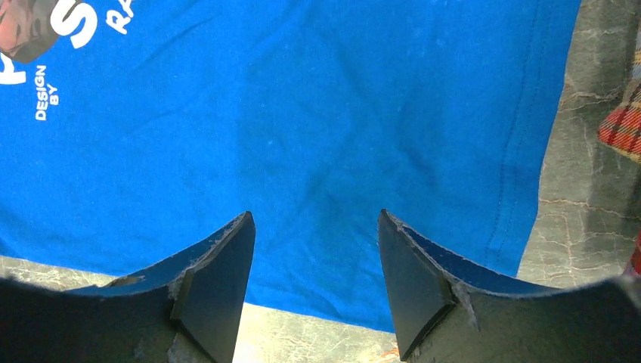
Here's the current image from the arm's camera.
As the image shows it, is the blue cloth at [310, 113] left or right of the plaid cloth at [620, 128]? -> left
Would 0.04 metres of travel straight ahead put the fingertips further forward than the blue cloth at [310, 113]? -> no
